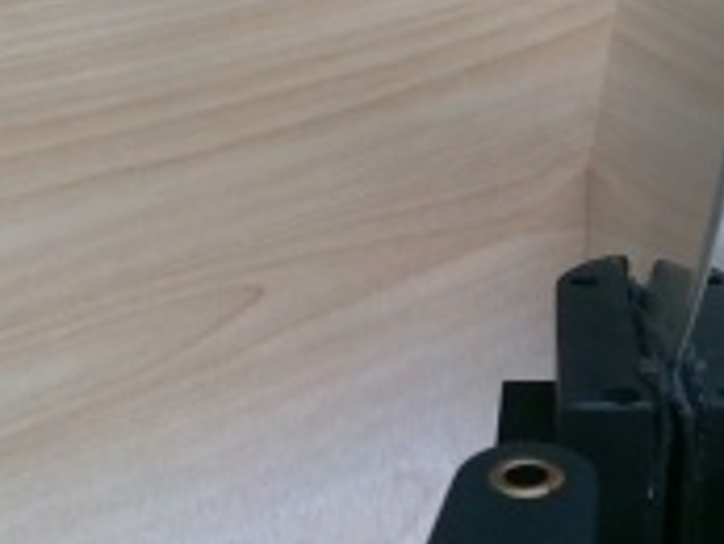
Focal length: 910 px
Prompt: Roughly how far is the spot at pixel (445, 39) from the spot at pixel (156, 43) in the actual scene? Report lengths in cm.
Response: I'd say 8.5 centimeters.

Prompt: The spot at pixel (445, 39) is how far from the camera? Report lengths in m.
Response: I'd estimate 0.281 meters.

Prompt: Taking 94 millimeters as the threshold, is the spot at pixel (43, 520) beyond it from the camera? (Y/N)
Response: Y

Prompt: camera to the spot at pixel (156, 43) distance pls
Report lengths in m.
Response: Roughly 0.287 meters from the viewpoint.

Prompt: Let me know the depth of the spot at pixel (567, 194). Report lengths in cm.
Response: Around 24.3 centimeters.

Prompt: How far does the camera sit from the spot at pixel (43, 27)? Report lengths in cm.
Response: Around 29.3 centimeters.

